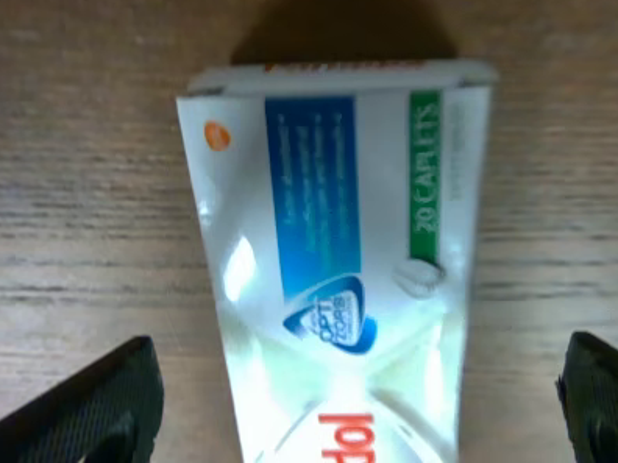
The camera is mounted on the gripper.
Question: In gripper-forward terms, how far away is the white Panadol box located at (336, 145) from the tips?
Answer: Estimated 6 mm.

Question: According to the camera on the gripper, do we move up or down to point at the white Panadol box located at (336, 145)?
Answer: Nudge it up.

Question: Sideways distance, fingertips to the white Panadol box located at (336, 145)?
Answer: Approximately 4 mm to the left.

